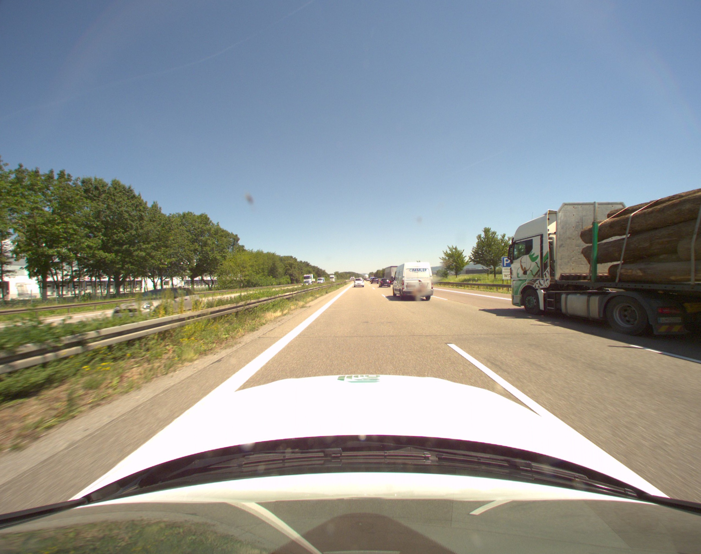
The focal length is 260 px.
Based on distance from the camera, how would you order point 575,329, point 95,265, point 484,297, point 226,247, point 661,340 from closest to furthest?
point 661,340
point 575,329
point 484,297
point 95,265
point 226,247

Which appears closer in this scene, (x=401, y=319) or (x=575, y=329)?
(x=575, y=329)

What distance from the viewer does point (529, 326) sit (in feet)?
25.1

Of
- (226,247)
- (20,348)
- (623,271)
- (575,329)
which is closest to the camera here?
(20,348)

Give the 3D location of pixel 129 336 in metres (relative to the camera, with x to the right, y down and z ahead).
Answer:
(-4.26, 1.13, 4.94)

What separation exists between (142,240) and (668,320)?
5719cm

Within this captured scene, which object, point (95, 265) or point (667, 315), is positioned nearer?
point (667, 315)

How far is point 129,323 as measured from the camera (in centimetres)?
496

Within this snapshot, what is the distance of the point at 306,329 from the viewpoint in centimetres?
776

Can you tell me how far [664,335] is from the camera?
19.0 ft

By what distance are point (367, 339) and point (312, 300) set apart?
11.8 metres

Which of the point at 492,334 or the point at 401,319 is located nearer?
the point at 492,334

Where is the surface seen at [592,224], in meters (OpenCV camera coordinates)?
(7.16, -1.53, 7.92)

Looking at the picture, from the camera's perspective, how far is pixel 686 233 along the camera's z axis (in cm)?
567

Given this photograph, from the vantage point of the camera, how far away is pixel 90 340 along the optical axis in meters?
4.18

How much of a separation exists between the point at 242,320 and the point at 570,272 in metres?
10.7

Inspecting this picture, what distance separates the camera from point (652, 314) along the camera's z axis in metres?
6.06

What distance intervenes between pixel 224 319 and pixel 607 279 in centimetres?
1161

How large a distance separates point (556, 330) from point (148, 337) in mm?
9815

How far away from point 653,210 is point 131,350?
11868 mm

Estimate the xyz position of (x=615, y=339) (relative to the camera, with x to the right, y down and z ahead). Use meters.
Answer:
(5.89, 1.43, 5.93)

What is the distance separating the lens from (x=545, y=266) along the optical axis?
9434 millimetres

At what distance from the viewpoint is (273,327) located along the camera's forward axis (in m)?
8.29
